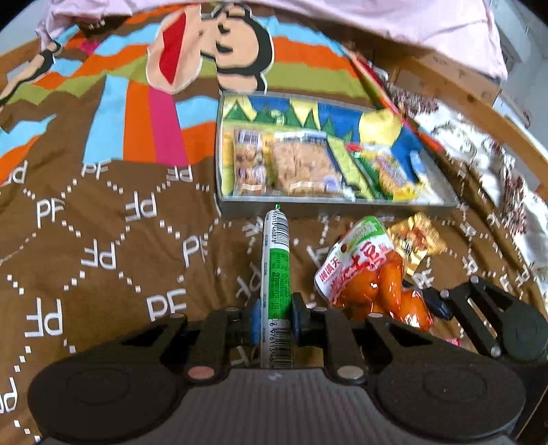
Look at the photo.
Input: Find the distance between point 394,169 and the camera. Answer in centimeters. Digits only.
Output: 35.6
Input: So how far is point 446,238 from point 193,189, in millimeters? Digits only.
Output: 344
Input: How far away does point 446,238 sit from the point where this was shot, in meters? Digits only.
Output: 0.309
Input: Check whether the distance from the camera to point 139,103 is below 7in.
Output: No
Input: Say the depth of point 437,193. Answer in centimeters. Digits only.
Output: 36.3
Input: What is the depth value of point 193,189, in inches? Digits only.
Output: 10.5
